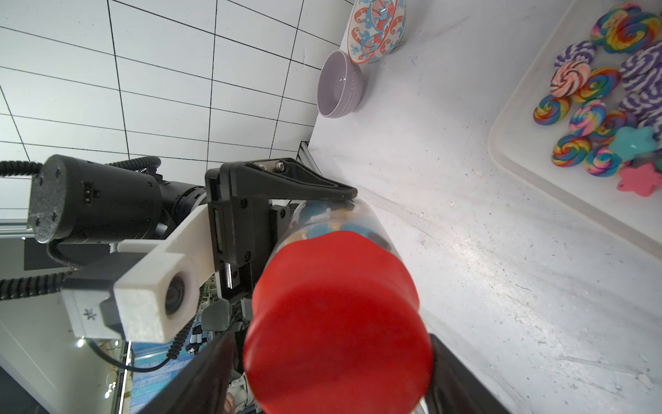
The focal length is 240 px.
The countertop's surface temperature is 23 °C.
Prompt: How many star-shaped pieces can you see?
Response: Two

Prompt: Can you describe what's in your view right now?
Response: A gripper is holding a container with a red lid over a pale countertop, with two bowls by a white tiled wall and a white tray of colorful swirled pieces on the other side.

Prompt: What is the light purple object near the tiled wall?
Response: A small bowl

Prompt: Find the distance between the tray near (511,151) and the lid near (336,330). Tell me briefly.
Response: That's roughly 28.7 centimetres.

Prompt: Quick check: how far is the spot at (61,183) from the patterned bowl near (377,27)? Tell me briefly.
Response: roughly 47.6 centimetres

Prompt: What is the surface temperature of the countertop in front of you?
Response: The countertop's surface temperature is 23 °C.

Prompt: What's the range from the camera to the tray near (511,151)? Tell me briefly.
Response: Depth: 26.6 centimetres.

